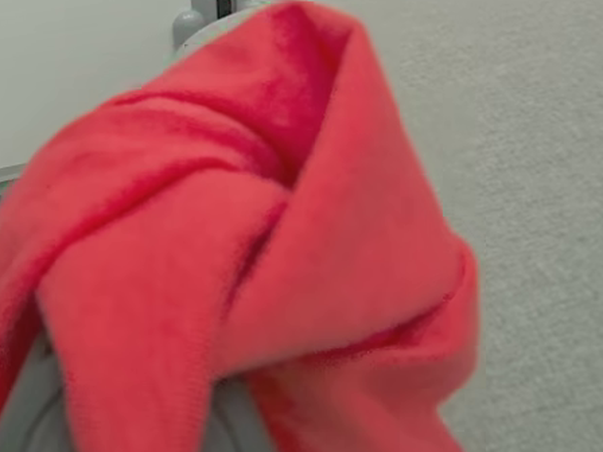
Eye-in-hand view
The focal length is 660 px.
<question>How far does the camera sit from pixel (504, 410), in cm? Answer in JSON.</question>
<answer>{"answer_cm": 23.5}</answer>
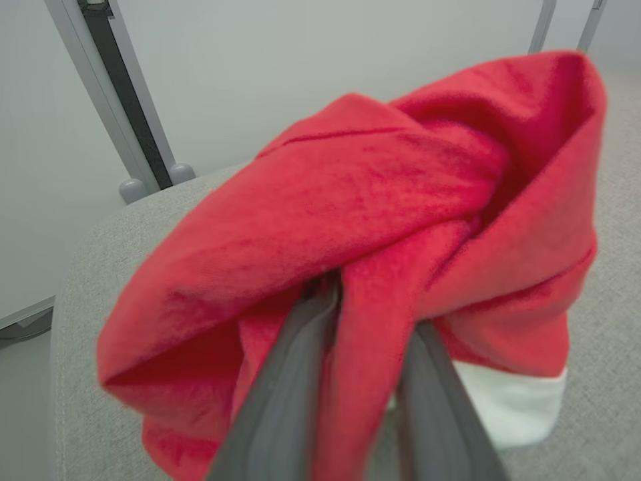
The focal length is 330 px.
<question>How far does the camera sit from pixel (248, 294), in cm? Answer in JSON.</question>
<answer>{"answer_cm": 7.9}</answer>
